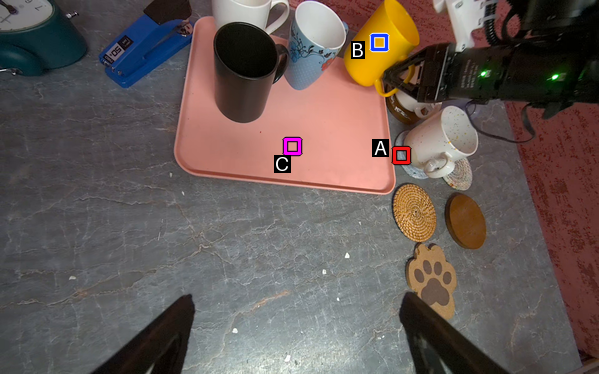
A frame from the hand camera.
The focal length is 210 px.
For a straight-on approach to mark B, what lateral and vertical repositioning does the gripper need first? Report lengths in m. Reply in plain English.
Adjust 0.132 m to the right and 0.126 m up.
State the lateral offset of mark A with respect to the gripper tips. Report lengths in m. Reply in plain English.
My estimate is 0.224 m to the right.
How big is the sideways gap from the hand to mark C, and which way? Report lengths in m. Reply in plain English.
For mark C: 0.005 m to the left.
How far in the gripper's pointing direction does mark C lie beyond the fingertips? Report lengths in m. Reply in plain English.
0.293 m in the pointing direction.
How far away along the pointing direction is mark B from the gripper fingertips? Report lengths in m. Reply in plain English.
Approx. 0.323 m.
